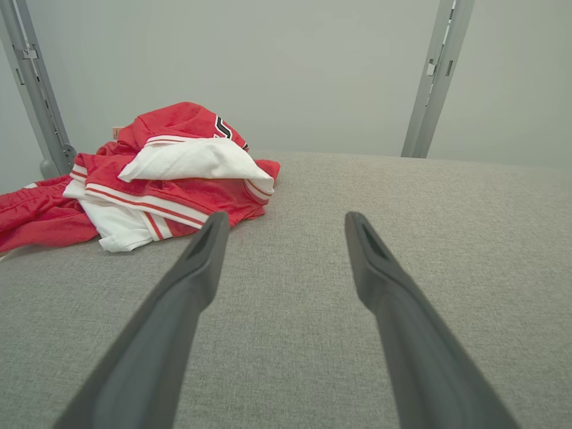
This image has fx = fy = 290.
Tell me how far into the scene the spot at pixel (90, 131) sits, measured from the camera.

78.4 centimetres

Give the depth of the spot at pixel (159, 128) relative to the camera.

33.4 centimetres

Depth reading at the spot at pixel (285, 257)?

27.6 centimetres

When you look at this photo, can you tell me which of the two, the spot at pixel (568, 33) or the spot at pixel (566, 291), is positioned farther away from the camera that took it?

The spot at pixel (568, 33)

